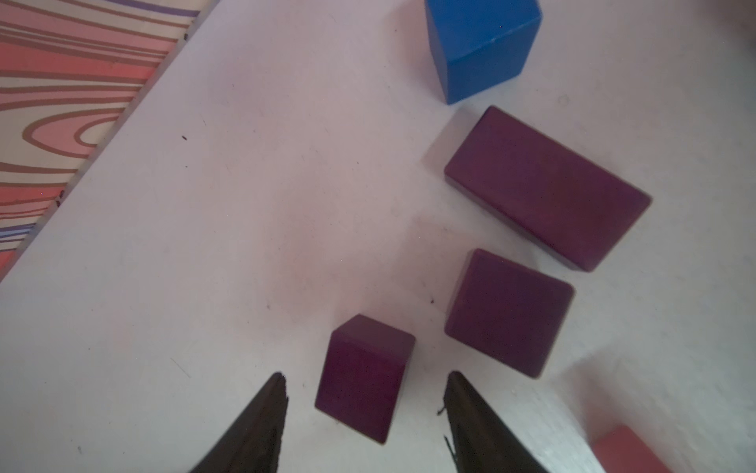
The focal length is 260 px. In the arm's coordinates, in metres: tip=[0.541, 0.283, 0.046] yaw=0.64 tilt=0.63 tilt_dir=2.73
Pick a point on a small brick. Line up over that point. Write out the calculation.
Small brick: at (363, 393)
Where the gripper would land: (370, 381)
Gap right in the picture ~ -0.004 m
Gap up in the picture ~ -0.005 m
Picture right, in the arm's axes = (cos(yaw), sin(yaw)) = (cos(0.64), sin(0.64)) = (0.802, 0.597)
Picture up, in the arm's axes = (-sin(yaw), cos(yaw)) = (-0.597, 0.802)
Move = gap right * picture right + gap up * picture up = -0.004 * (0.802, 0.597) + (-0.005) * (-0.597, 0.802) = (0.000, -0.006) m
New position = tip + move = (0.541, 0.283) + (0.000, -0.006) = (0.541, 0.277) m
Distance to move = sqrt(0.000**2 + (-0.006)**2) = 0.006 m
Lined up already (within 0.02 m)? 0.006 < 0.02, so yes
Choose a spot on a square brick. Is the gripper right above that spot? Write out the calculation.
Square brick: at (509, 313)
Where the gripper would land: (370, 381)
Gap right in the picture ~ 0.047 m
Gap up in the picture ~ 0.026 m
Picture right, in the arm's axes = (cos(yaw), sin(yaw)) = (cos(0.64), sin(0.64)) = (0.802, 0.597)
Picture up, in the arm's axes = (-sin(yaw), cos(yaw)) = (-0.597, 0.802)
Move = gap right * picture right + gap up * picture up = 0.047 * (0.802, 0.597) + 0.026 * (-0.597, 0.802) = (0.022, 0.049) m
New position = tip + move = (0.541, 0.283) + (0.022, 0.049) = (0.563, 0.332) m
Distance to move = sqrt(0.022**2 + 0.049**2) = 0.054 m
Lined up (within 0.02 m)? 0.054 >= 0.02, so no
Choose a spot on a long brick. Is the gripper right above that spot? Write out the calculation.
Long brick: at (546, 185)
Where the gripper would land: (370, 381)
Gap right in the picture ~ 0.062 m
Gap up in the picture ~ 0.068 m
Picture right, in the arm's axes = (cos(yaw), sin(yaw)) = (cos(0.64), sin(0.64)) = (0.802, 0.597)
Picture up, in the arm's axes = (-sin(yaw), cos(yaw)) = (-0.597, 0.802)
Move = gap right * picture right + gap up * picture up = 0.062 * (0.802, 0.597) + 0.068 * (-0.597, 0.802) = (0.009, 0.092) m
New position = tip + move = (0.541, 0.283) + (0.009, 0.092) = (0.550, 0.375) m
Distance to move = sqrt(0.009**2 + 0.092**2) = 0.092 m
Lined up (within 0.02 m)? 0.092 >= 0.02, so no
